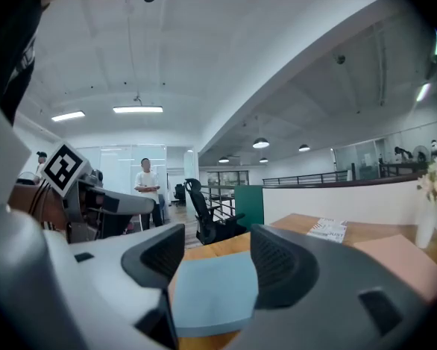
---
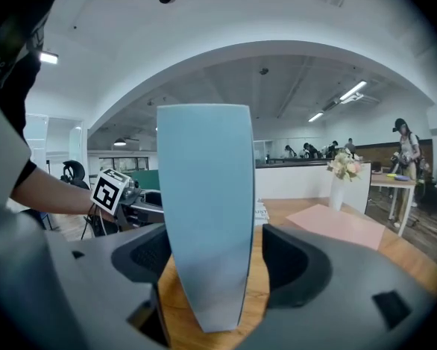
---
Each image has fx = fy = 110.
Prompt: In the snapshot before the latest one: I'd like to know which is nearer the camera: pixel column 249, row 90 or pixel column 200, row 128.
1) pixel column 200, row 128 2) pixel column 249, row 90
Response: 2) pixel column 249, row 90

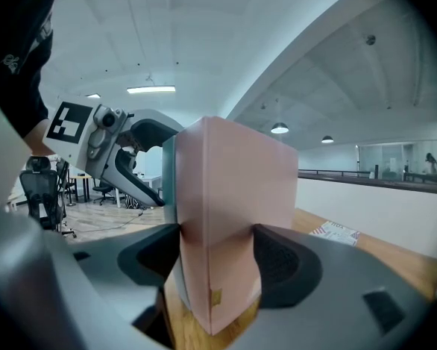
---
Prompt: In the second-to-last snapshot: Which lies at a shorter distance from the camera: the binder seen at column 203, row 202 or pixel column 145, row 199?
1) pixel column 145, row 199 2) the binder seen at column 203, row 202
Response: 2) the binder seen at column 203, row 202

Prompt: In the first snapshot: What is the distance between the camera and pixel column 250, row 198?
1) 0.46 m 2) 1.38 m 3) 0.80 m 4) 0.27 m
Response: 2) 1.38 m

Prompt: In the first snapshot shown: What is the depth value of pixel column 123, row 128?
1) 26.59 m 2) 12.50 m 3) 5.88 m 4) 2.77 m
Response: 4) 2.77 m

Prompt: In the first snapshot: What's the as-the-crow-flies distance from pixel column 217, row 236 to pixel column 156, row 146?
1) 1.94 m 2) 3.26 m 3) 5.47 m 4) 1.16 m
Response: 2) 3.26 m

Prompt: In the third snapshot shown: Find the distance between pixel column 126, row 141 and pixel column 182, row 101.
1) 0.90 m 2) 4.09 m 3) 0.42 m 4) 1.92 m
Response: 2) 4.09 m

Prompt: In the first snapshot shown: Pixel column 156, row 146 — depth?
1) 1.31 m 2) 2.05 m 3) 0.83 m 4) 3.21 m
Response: 4) 3.21 m

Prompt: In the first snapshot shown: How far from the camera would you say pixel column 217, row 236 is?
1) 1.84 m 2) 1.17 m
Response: 2) 1.17 m

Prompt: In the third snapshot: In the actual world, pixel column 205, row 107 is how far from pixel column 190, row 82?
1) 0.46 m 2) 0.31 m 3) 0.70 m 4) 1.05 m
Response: 4) 1.05 m

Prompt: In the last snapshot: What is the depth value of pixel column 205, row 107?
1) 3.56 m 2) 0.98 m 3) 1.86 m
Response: 1) 3.56 m

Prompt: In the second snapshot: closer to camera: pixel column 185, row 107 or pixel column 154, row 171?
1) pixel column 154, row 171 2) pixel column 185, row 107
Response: 2) pixel column 185, row 107

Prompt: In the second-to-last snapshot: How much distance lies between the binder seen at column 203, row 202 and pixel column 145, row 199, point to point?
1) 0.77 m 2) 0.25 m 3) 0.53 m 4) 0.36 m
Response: 2) 0.25 m

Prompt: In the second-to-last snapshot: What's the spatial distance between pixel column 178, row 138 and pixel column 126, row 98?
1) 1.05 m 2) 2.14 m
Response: 2) 2.14 m

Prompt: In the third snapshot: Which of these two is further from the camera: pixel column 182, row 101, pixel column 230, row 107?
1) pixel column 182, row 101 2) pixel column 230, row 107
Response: 1) pixel column 182, row 101

